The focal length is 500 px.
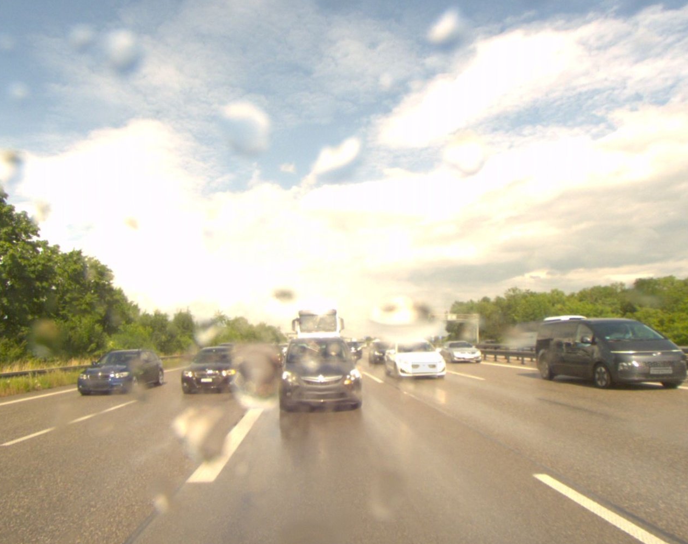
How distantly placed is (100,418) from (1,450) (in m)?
3.27

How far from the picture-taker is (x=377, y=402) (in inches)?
496

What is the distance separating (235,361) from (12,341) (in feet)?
41.1

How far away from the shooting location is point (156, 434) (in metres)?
8.69

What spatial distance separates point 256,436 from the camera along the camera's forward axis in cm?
827

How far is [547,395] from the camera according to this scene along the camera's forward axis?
13.2 m

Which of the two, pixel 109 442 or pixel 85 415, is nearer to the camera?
pixel 109 442

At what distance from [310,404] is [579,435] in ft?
15.8

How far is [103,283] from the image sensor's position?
39.2m

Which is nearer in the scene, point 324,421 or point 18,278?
point 324,421

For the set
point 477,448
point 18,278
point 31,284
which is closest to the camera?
point 477,448

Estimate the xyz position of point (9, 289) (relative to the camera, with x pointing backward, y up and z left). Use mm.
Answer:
(-24033, -854, 16980)

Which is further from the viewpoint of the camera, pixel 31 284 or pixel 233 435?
pixel 31 284

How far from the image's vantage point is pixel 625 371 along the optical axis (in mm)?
13285

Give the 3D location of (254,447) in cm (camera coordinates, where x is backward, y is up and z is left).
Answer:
(-740, -274, 143)

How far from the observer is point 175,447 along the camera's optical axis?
7.40 m

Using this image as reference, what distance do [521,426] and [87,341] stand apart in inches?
1105

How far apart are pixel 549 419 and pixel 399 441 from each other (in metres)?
3.46

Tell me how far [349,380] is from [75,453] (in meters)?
5.72

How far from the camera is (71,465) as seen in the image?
6378mm

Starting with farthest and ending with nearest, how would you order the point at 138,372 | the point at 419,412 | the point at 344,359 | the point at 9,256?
1. the point at 9,256
2. the point at 138,372
3. the point at 344,359
4. the point at 419,412

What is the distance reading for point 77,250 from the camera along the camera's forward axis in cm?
3899

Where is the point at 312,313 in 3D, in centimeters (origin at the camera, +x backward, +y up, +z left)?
(-2872, -247, 196)
